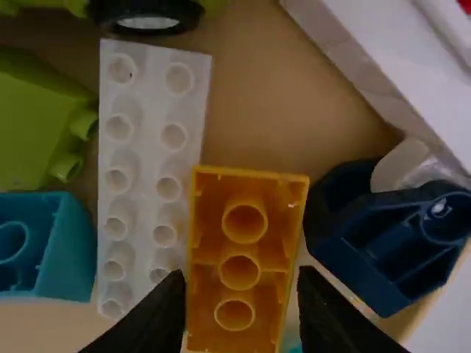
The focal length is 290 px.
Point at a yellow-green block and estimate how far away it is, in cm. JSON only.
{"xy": [33, 118], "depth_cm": 7.7}
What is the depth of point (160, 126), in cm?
8.9
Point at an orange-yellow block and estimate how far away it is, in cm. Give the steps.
Pixel: (207, 309)
Endpoints: (187, 257), (293, 267)
Size in pixels = √((293 - 187)² + (267 - 257)²) = 106 px
Real size ≈ 3.1 cm
Depth = focal length · real size / size in pixels = 290 · 3.1 / 106 = 8.5 cm
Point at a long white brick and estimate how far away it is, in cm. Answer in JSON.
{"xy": [151, 162], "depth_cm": 9.3}
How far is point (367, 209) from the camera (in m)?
0.07
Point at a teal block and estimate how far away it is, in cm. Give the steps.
Pixel: (67, 251)
Endpoints: (48, 192), (48, 298)
Size in pixels = 298 - 192 = 106 px
Real size ≈ 3.3 cm
Depth = focal length · real size / size in pixels = 290 · 3.3 / 106 = 9.0 cm
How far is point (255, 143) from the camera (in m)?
0.10
